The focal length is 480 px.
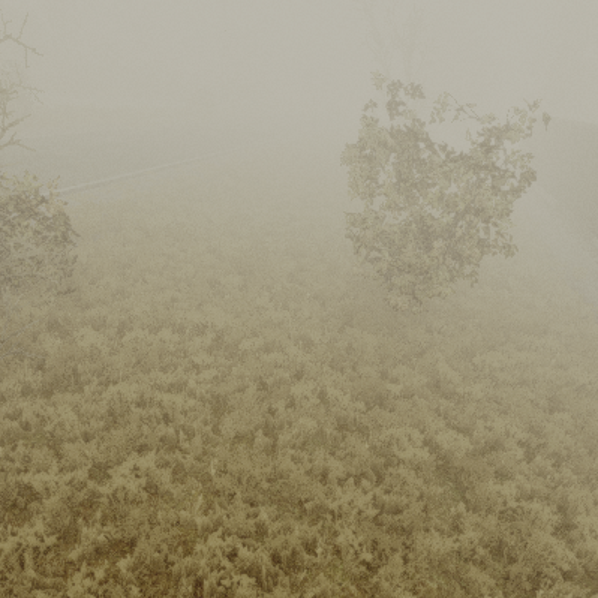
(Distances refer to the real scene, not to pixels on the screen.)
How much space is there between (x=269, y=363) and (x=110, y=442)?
3919 mm

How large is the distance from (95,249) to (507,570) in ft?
40.4

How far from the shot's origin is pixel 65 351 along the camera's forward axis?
28.5 ft

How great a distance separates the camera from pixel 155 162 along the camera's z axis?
2474cm

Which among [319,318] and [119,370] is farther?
[319,318]

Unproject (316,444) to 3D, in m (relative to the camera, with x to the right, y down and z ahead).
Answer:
(0.31, 2.52, 8.08)

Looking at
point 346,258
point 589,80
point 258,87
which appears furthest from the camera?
point 258,87

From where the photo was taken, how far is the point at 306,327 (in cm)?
1123

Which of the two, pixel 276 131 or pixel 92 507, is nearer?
pixel 92 507

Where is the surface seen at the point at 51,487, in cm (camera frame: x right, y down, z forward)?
(-322, 247, 609)

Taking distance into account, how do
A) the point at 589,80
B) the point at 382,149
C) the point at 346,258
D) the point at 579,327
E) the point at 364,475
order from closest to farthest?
the point at 364,475 < the point at 382,149 < the point at 579,327 < the point at 346,258 < the point at 589,80

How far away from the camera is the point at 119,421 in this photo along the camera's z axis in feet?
24.6

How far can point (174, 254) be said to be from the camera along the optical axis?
14068 mm

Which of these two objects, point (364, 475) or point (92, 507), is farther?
point (364, 475)

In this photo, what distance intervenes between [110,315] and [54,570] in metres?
5.76

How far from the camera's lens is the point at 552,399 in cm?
1091

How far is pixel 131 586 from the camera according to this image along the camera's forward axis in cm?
519

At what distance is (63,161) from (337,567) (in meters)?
21.1

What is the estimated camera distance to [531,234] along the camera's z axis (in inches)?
976

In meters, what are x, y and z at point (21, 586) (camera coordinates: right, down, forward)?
(-2.98, 3.10, 4.95)

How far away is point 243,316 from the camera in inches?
444
